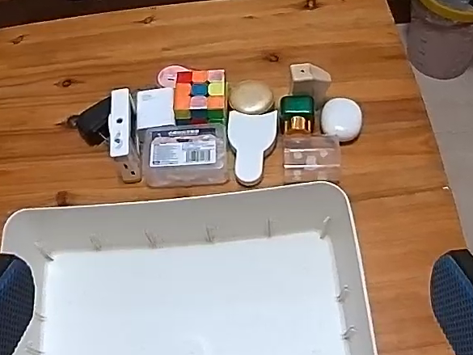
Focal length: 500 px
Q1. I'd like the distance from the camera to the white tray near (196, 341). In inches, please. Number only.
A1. 16.7

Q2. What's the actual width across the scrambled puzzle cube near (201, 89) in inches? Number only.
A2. 2.2

